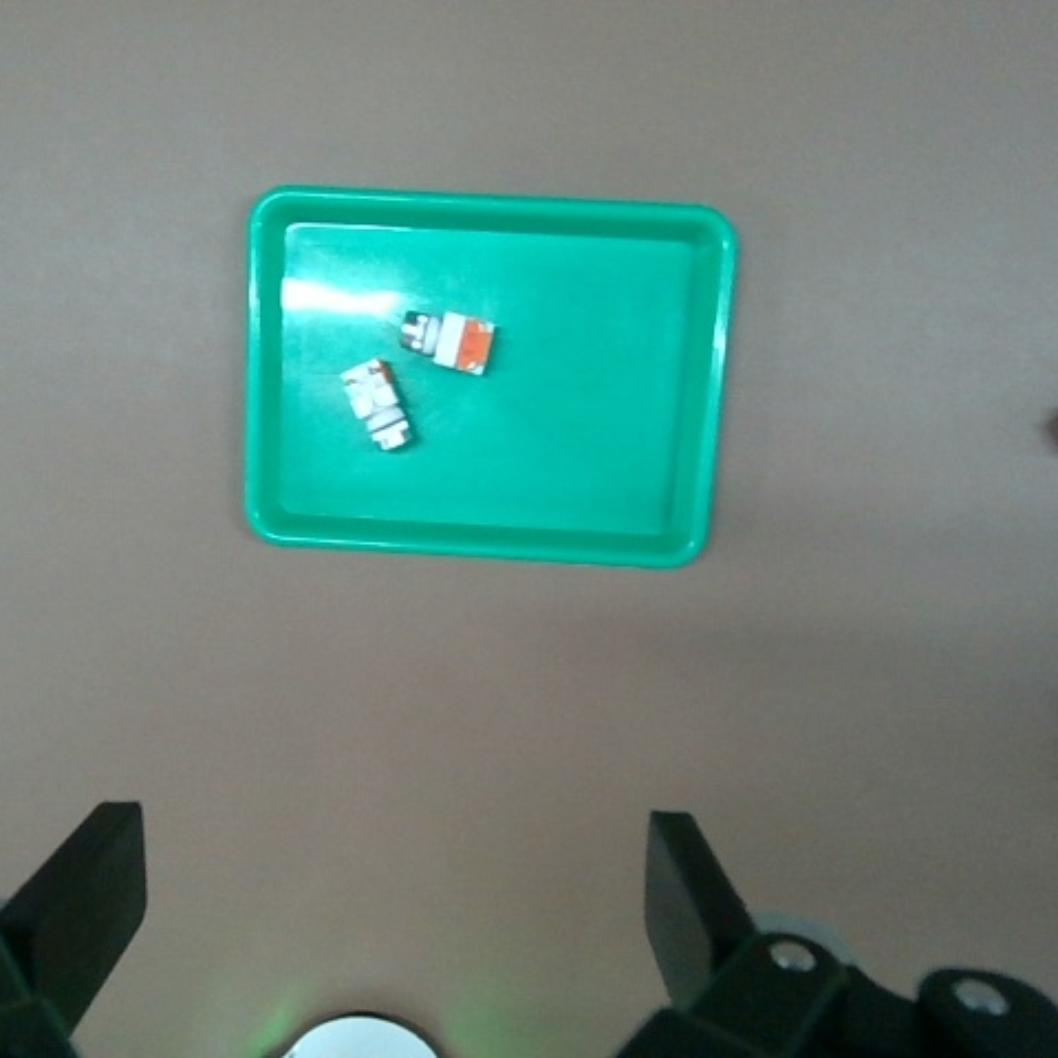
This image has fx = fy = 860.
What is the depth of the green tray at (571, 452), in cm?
60.9
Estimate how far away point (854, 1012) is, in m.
0.100
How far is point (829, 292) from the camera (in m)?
0.609
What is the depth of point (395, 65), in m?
0.591
